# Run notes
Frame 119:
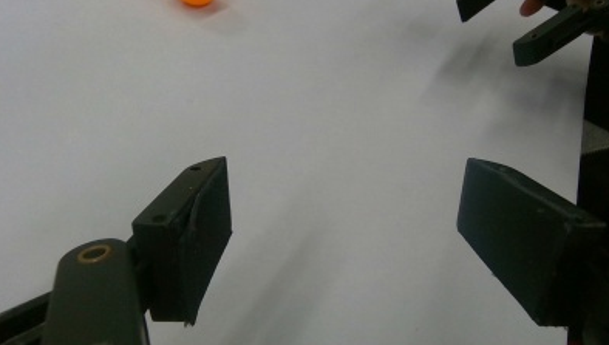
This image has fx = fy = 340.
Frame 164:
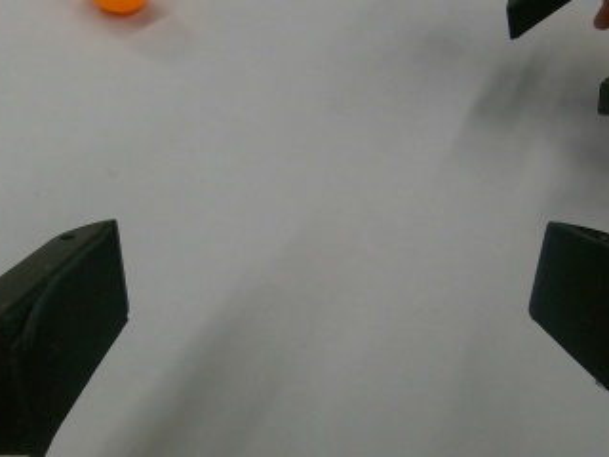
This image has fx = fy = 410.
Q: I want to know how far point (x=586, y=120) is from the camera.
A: 27.6 centimeters
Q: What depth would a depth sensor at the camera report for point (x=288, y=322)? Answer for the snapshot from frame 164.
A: 15.6 centimeters
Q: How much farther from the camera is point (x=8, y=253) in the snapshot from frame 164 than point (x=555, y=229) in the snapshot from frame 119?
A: 7.5 centimeters
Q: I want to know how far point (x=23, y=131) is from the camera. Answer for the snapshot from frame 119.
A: 18.6 centimeters
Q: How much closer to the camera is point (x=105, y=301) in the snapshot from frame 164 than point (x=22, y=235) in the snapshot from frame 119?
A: 7.1 centimeters
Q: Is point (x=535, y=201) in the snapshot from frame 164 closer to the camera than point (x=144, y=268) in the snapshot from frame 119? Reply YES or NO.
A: NO
